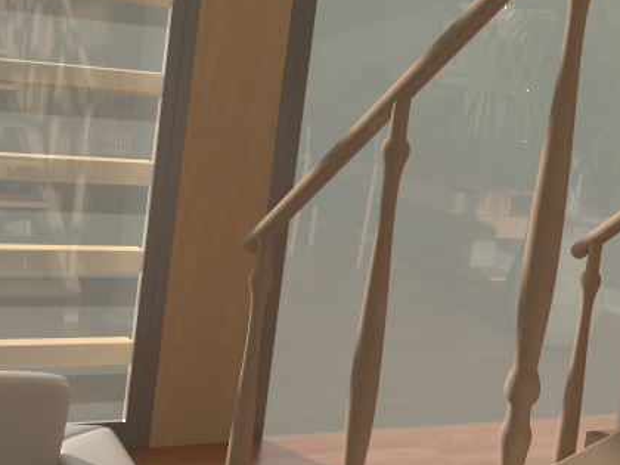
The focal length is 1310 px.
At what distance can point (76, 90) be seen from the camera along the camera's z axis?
4239 mm

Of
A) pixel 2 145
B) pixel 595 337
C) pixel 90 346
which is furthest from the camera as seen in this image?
pixel 595 337

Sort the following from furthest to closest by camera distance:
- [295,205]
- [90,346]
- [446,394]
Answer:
[446,394]
[90,346]
[295,205]

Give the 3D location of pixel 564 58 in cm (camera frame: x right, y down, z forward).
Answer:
(38, -26, 196)

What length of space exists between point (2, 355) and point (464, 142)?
1.95 meters

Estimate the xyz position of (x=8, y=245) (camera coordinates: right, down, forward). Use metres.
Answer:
(-0.98, 0.04, 4.23)

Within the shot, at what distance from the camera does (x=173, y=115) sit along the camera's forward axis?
4.43m

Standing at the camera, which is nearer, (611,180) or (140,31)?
(140,31)

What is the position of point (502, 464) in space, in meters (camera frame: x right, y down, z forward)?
(0.30, 0.36, 2.06)

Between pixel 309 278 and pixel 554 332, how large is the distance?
1261 millimetres

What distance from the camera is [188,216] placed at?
4542 mm

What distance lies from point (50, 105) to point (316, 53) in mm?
1015

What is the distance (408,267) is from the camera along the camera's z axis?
201 inches

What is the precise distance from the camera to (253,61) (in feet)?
14.9

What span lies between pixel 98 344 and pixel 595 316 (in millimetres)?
2278

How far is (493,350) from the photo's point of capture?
5407mm

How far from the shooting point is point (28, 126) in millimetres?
4182

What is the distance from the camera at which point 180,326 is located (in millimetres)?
4618

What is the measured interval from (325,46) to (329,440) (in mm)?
1481

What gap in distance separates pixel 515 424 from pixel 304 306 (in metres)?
2.87

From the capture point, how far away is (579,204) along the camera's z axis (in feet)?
18.0

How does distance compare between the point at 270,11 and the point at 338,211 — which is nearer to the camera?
the point at 270,11

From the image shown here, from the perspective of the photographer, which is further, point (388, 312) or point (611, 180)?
point (611, 180)
